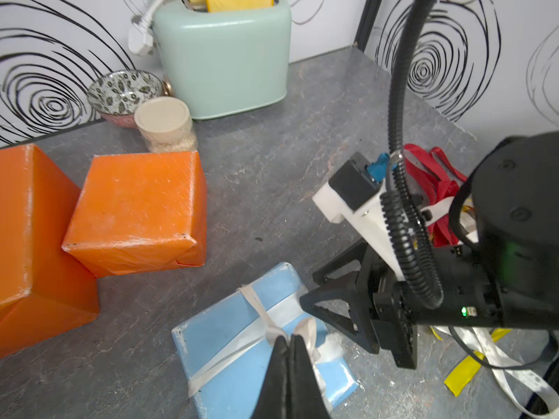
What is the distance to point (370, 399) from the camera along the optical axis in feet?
0.887

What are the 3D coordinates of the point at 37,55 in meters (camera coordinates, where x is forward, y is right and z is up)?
(0.391, -0.385, 0.231)

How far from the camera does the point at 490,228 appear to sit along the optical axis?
0.105m

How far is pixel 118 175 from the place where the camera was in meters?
0.306

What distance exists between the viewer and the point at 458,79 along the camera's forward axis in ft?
1.781

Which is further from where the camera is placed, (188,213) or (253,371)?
(188,213)

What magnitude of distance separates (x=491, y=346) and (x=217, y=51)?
553 mm

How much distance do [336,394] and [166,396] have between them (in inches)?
7.28

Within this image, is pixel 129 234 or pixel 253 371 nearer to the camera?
pixel 253 371

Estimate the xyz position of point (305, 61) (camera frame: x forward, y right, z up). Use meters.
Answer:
(0.612, 0.070, 0.360)

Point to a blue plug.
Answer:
(377, 169)

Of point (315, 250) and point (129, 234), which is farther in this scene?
point (315, 250)

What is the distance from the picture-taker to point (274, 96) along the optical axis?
0.485 m

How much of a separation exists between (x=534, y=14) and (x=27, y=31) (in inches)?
33.16

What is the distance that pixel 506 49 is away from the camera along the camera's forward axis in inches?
17.94

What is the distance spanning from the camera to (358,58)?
2.104 feet

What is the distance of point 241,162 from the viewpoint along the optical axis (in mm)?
430

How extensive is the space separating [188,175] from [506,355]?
46.8 cm
